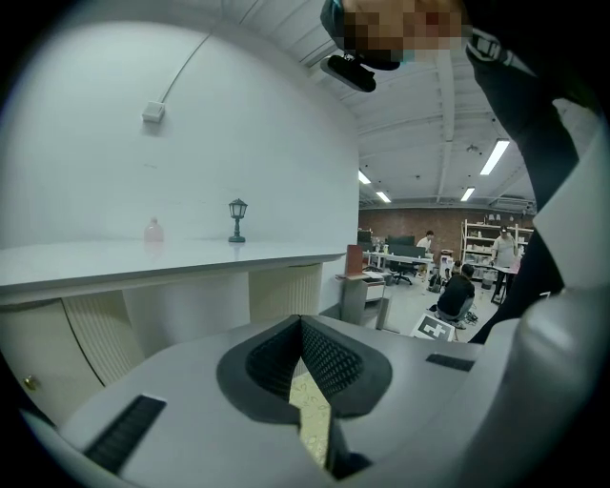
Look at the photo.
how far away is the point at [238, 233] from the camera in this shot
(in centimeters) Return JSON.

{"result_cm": 57.6}

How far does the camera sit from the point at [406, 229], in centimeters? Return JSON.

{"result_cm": 447.4}

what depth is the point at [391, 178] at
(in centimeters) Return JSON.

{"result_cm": 352.5}

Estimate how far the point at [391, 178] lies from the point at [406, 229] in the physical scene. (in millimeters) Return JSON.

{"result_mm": 2009}

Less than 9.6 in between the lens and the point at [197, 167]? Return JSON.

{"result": false}

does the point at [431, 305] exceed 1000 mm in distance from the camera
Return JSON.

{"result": true}

